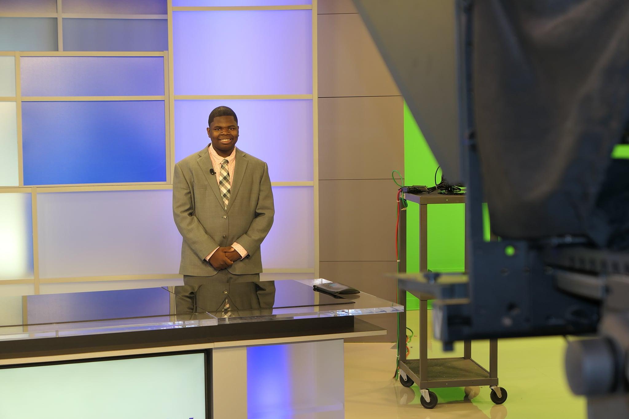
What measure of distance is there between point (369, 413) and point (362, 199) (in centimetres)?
188

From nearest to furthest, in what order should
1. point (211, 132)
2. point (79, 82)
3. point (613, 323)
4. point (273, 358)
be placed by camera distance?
point (613, 323) < point (273, 358) < point (211, 132) < point (79, 82)

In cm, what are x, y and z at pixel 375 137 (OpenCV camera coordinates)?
(49, -57, 478)

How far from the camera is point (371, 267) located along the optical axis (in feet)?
15.8

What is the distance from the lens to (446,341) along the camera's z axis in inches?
29.4

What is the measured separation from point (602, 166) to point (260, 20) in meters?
4.09

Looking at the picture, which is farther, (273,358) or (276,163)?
(276,163)

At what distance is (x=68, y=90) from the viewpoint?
4.27 metres

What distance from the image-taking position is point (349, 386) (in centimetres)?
386

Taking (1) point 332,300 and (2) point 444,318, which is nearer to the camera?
(2) point 444,318

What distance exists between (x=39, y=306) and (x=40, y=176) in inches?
92.8

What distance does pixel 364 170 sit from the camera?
15.7ft

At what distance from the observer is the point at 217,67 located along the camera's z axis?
14.6ft

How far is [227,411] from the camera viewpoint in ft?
6.44

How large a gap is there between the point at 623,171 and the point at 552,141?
0.09 metres

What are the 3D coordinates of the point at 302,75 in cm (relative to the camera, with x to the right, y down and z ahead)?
(-9, -101, 449)

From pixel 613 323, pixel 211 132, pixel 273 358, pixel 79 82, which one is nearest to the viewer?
pixel 613 323

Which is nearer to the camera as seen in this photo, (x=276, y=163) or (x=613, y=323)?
(x=613, y=323)

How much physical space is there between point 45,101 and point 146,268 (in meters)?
1.38

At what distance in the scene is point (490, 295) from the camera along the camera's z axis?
0.74 meters

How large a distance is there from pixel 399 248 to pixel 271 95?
1513mm

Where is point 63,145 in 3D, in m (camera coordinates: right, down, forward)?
(-1.79, -0.46, 4.27)

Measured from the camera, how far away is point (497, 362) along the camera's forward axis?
3.67m
